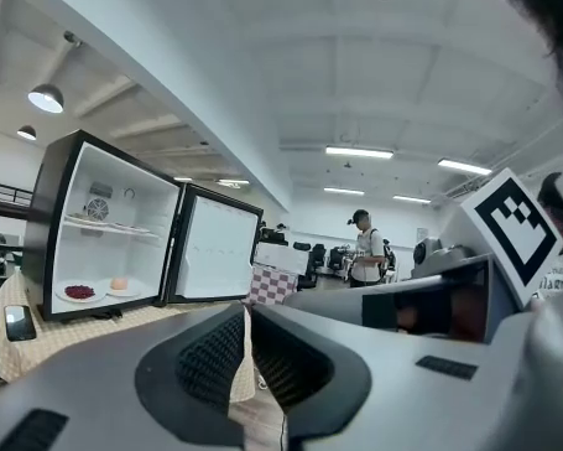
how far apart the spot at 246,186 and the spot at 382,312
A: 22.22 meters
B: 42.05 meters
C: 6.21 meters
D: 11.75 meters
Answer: C
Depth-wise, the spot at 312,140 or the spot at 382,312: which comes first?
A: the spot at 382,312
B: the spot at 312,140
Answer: A
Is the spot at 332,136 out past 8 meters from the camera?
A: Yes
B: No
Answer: B
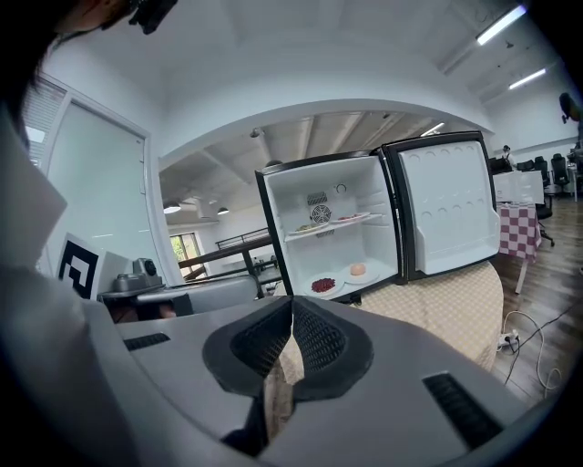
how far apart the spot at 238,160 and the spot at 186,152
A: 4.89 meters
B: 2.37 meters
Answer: B
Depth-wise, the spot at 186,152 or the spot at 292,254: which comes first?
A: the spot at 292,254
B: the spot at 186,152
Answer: A
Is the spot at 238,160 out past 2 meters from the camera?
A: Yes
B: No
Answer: A
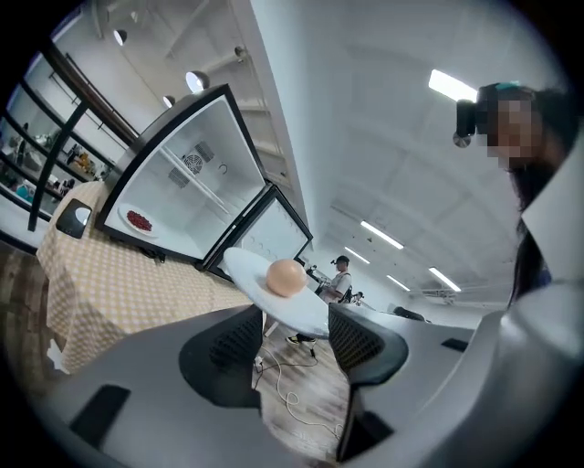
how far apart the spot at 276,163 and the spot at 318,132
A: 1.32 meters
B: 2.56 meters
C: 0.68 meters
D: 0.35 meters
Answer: B
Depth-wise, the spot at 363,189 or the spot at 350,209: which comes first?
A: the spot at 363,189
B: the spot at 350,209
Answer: A
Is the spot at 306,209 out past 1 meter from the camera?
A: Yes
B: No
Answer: A
